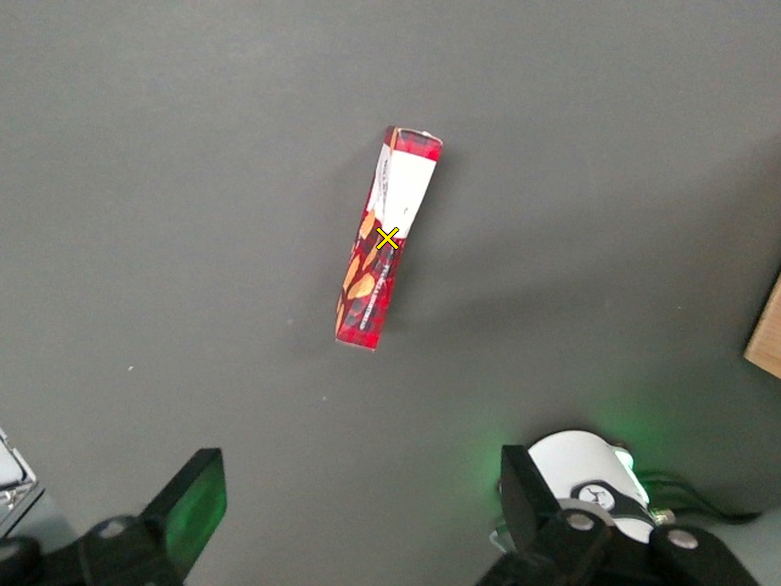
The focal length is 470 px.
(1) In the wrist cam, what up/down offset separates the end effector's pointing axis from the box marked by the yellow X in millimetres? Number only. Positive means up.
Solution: +62
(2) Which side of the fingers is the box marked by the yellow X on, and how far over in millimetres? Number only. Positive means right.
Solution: +8
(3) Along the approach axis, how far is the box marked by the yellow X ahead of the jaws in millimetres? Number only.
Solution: 279
